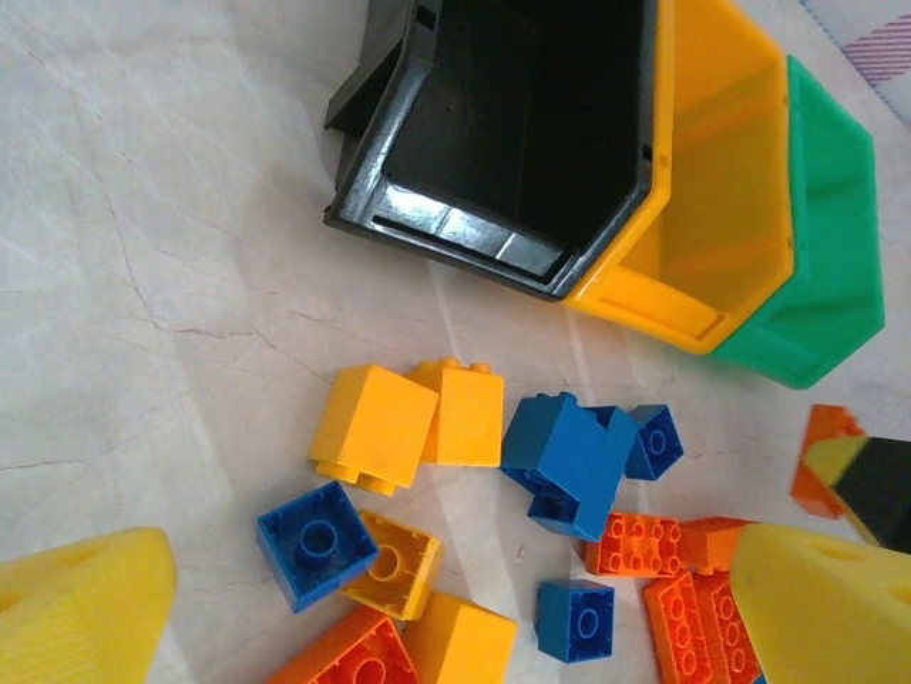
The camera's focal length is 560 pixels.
[request] Which way would a fan aimed from the yellow lego at x=375, y=423 at the blue brick at x=567, y=456 push the air, left or right as seen by the camera?
[reply] right
[request] Does moving the blue brick at x=567, y=456 leftward, as the camera sees it, eat into the gap between it and the blue lego at x=315, y=540?
[reply] yes
[request] Which way, right or left, would I slide the gripper in a photo edit to move it toward the blue lego at x=315, y=540?
[reply] left
